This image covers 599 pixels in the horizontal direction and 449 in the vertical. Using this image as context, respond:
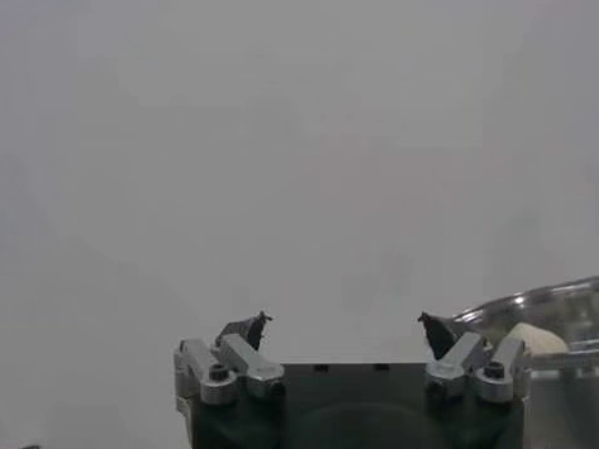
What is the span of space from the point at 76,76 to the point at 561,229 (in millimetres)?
810

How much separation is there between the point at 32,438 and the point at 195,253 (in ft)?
1.232

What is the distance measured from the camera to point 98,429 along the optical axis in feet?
2.139

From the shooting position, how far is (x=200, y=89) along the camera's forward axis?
669 mm

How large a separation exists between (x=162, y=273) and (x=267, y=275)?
0.534 feet

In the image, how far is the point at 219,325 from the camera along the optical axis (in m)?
0.654

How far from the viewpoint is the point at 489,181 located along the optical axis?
2.142 ft

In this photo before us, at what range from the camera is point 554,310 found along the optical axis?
1.594 ft

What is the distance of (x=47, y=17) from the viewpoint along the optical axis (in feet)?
2.213

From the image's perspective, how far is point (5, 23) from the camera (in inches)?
26.55

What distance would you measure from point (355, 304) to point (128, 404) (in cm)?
38.2

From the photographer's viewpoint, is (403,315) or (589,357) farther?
(403,315)

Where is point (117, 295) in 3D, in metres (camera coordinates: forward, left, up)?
(0.658, 0.281, -0.110)

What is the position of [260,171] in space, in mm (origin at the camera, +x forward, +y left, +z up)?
(662, 61, 84)

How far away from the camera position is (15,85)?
672mm

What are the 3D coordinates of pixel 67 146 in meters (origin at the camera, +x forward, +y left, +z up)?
(0.668, 0.361, 0.123)

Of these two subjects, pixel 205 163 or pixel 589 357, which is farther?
pixel 205 163

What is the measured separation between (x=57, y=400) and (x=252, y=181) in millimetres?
451

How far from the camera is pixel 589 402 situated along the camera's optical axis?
0.260 metres

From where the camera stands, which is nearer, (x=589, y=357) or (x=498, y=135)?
(x=589, y=357)

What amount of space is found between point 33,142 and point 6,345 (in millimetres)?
317
